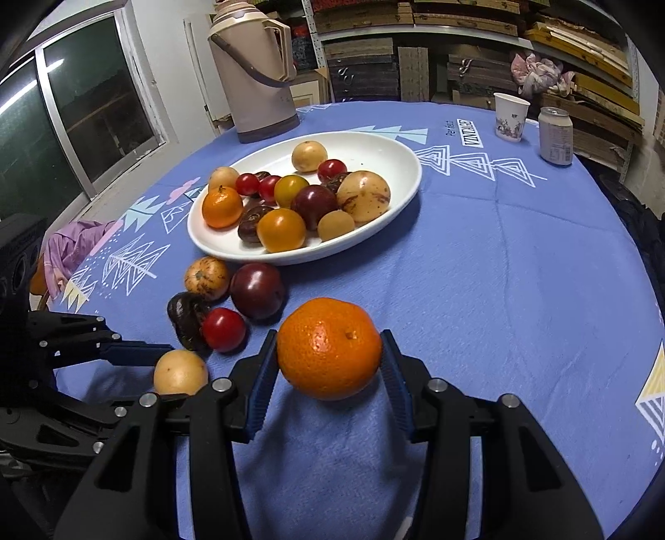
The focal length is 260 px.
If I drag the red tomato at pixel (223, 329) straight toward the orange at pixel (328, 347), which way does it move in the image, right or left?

Right.

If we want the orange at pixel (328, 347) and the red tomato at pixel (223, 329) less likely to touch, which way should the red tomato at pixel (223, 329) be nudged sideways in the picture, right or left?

Left.

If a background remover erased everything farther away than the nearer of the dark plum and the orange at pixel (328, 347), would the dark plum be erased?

Yes.

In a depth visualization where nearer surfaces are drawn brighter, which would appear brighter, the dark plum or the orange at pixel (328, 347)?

The orange.

